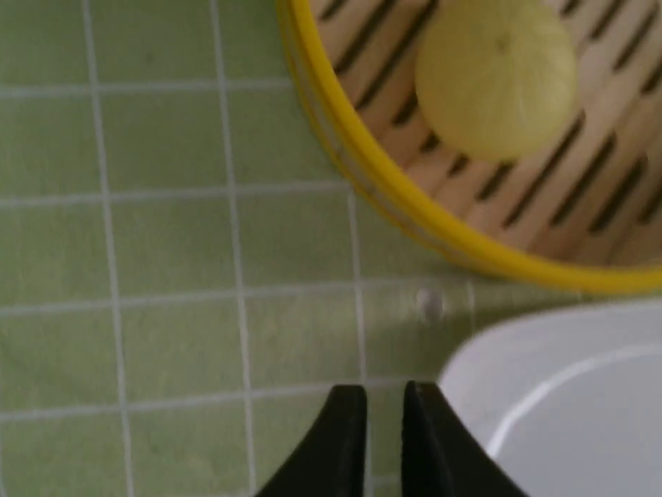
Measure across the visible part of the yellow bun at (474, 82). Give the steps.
True size ≈ 5.6 cm
Edge pixels: (414, 82), (578, 82)
Apparent size = 578 - 414 = 164 px
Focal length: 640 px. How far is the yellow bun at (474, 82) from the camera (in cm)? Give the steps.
Distance = focal length · true size / apparent size = 640 · 5.6 / 164 = 21.9 cm
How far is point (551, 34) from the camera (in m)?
0.217
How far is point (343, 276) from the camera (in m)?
0.272
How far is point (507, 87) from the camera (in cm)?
21.7
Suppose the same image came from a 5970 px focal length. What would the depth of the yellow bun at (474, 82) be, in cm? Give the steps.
Distance = focal length · true size / apparent size = 5970 · 5.6 / 164 = 203.9 cm
